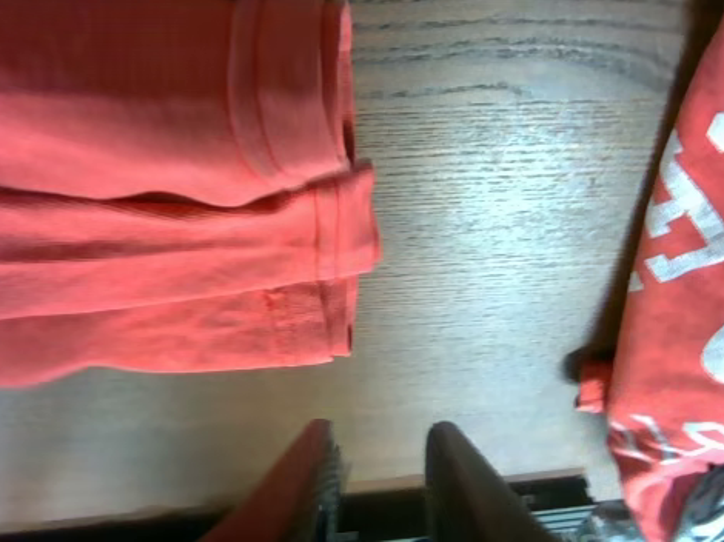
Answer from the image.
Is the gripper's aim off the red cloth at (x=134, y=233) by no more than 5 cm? nope
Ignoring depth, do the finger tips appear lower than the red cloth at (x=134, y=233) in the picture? yep
